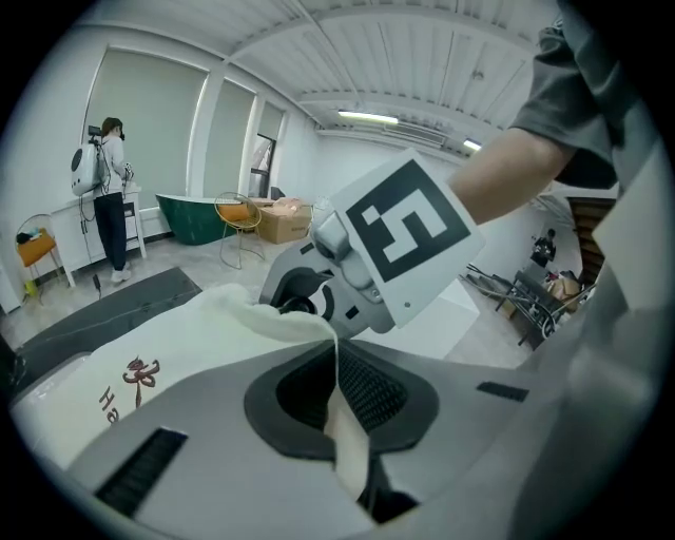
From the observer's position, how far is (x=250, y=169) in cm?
258.0

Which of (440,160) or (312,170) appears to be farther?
(312,170)

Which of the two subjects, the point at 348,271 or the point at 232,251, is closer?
the point at 348,271

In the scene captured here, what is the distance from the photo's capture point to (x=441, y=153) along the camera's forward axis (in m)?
2.730

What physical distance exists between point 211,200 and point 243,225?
82.0 cm

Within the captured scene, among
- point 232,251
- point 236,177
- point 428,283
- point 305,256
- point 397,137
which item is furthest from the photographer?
point 397,137

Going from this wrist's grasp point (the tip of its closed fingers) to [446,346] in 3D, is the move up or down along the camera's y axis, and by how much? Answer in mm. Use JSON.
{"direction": "down", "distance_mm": 540}

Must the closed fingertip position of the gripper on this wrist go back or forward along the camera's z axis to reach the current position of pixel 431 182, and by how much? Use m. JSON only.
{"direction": "back", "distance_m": 0.041}

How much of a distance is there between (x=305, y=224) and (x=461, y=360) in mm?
2860

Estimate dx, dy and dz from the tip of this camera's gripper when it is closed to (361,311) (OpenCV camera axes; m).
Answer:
(0.012, -0.017, 0.006)

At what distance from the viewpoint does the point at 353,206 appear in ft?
0.302

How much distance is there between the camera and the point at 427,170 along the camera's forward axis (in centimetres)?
7.0

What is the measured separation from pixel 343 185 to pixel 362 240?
4616 mm

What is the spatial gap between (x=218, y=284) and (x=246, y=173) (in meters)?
2.368

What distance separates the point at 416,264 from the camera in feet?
0.250

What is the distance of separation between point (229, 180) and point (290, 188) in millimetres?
1664

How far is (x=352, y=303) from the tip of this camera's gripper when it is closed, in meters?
0.026

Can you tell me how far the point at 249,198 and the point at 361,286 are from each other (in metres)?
3.145

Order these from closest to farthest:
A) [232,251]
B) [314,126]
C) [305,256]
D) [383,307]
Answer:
[383,307] < [305,256] < [232,251] < [314,126]

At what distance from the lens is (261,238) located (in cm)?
244.2

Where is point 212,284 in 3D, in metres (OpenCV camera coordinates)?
(-1.116, 0.193, 1.241)

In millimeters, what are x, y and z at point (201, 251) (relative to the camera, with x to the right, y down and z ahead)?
(-1653, -146, 1644)

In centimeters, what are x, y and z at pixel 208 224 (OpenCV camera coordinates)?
(-164.4, -51.1, 172.2)

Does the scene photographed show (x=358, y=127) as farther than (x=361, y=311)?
Yes

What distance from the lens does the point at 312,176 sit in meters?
4.345

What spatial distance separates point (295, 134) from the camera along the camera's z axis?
3088 millimetres

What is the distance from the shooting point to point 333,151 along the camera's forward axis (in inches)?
154.37
